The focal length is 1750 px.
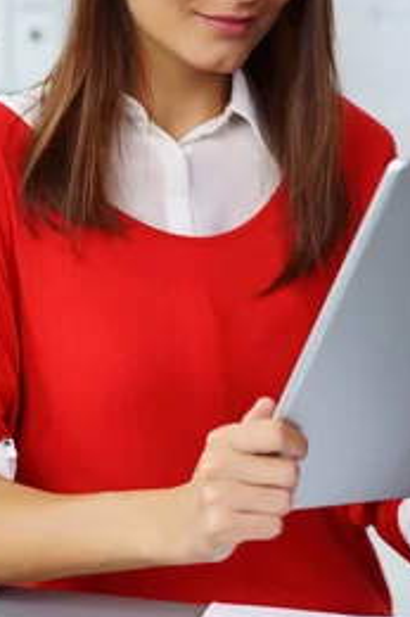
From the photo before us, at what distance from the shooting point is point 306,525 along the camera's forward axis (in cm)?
157

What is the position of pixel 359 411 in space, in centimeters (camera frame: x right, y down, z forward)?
(11, 7, 121)

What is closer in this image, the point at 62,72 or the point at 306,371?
the point at 306,371

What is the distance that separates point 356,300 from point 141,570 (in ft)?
1.62

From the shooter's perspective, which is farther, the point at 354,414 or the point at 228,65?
the point at 228,65

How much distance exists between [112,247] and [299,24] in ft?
0.96

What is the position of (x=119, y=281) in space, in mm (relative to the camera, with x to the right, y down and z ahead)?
(-75, -24, 1546)

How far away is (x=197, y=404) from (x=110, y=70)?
318 mm

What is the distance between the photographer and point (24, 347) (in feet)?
5.08

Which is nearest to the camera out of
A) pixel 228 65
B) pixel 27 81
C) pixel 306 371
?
pixel 306 371

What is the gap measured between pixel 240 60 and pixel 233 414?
12.3 inches

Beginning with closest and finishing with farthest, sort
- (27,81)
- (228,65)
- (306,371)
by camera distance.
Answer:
1. (306,371)
2. (228,65)
3. (27,81)

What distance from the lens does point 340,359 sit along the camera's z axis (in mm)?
1149

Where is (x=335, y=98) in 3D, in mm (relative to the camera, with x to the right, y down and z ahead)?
(124, -199, 1658)

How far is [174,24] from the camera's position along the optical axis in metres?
1.51

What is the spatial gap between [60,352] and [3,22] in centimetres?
155

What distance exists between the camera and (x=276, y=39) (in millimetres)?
1683

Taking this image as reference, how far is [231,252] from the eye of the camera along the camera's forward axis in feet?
5.18

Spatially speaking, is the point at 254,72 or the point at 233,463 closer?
the point at 233,463

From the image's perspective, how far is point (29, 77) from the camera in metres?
3.01

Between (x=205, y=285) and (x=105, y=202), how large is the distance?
116mm

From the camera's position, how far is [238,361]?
1.56m

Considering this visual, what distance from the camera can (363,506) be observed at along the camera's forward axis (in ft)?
5.26
